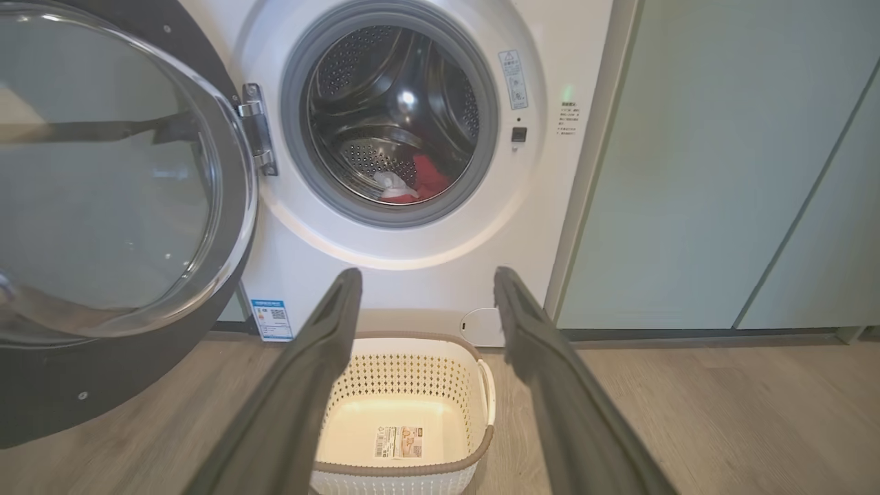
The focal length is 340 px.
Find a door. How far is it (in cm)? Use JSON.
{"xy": [117, 207], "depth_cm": 33.6}
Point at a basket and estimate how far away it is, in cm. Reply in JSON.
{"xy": [405, 420], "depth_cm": 61.3}
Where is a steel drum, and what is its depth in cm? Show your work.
Position in the image: (392, 117)
Edges: (310, 131), (472, 89)
Size in pixels = √((472 - 310)² + (131 - 89)²) = 167 px
Actual size ≈ 25.9 cm
Depth = focal length · actual size / size in pixels = 340 · 25.9 / 167 = 52.7 cm
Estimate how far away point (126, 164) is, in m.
0.34
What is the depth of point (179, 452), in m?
0.56
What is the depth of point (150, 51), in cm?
30.2
